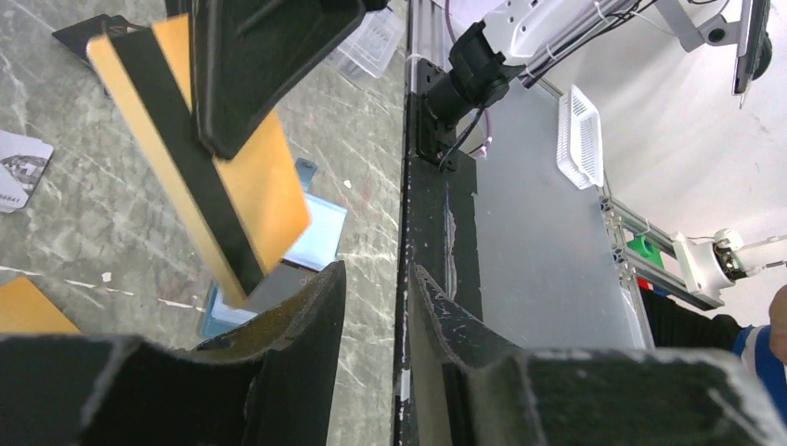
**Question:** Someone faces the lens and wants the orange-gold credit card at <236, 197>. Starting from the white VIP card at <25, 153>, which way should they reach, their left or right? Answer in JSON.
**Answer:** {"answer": "left"}

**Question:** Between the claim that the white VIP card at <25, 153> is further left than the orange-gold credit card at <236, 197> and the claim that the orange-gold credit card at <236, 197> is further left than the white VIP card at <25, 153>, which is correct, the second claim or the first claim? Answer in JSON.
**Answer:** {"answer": "the first claim"}

